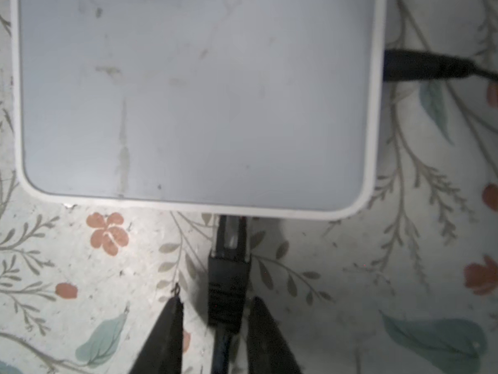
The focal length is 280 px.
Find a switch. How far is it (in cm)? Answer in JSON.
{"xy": [198, 82], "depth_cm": 7.8}
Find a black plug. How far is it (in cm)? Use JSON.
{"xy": [228, 277], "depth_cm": 9.0}
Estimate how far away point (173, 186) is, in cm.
8.1
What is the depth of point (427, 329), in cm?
9.4
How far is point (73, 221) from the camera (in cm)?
10.8
